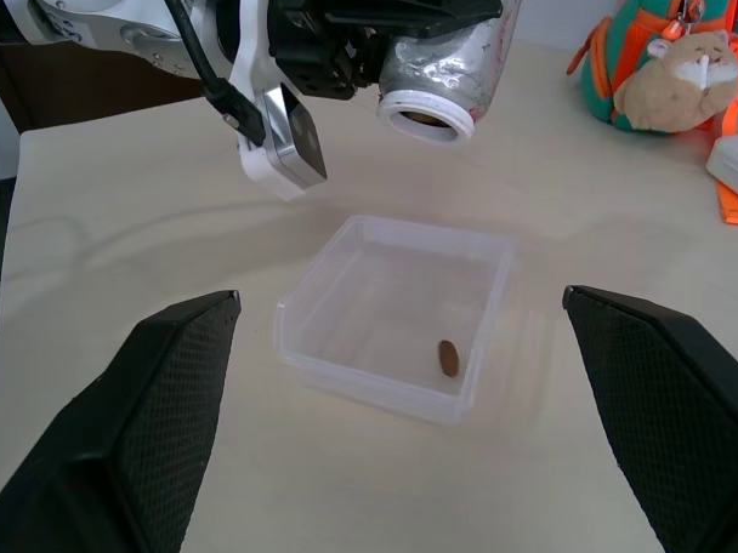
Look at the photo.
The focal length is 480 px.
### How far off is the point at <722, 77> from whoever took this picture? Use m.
about 0.387 m

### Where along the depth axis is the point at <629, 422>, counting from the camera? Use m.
about 0.079 m

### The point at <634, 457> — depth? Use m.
about 0.077 m

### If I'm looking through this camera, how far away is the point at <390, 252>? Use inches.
about 13.2 in

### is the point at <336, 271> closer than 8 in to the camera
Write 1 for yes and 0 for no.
0

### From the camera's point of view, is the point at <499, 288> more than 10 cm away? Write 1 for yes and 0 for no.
1

